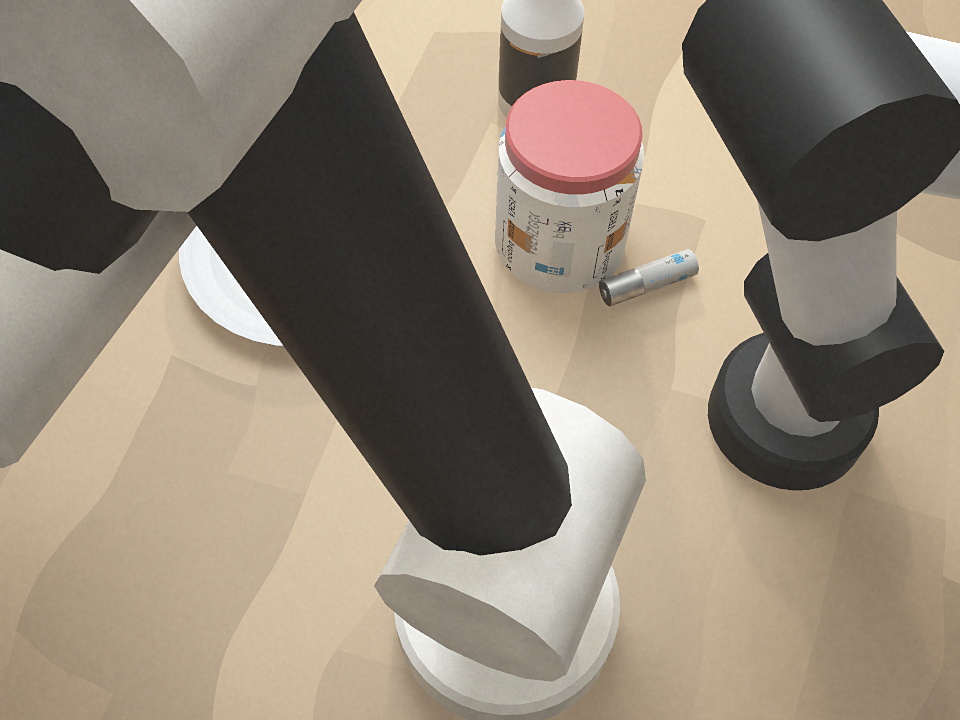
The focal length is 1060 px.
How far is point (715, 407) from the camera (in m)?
0.633
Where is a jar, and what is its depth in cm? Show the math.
Pixel: (567, 185)
Endpoints: (565, 292), (574, 80)
Size in the image = sqrt((574 - 565)^2 + (292 - 80)^2) = 212 px
Physical size ≈ 13.4 cm
Depth = focal length * physical size / size in the image = 1060 * 13.4 / 212 = 67.0 cm
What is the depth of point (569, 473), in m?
0.452
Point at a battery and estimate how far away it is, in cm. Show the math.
Pixel: (648, 277)
Endpoints: (601, 294), (696, 260)
Size in the image = sqrt((696 - 601)^2 + (294 - 260)^2) = 101 px
Physical size ≈ 6.8 cm
Depth = focal length * physical size / size in the image = 1060 * 6.8 / 101 = 71.4 cm
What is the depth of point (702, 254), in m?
0.721
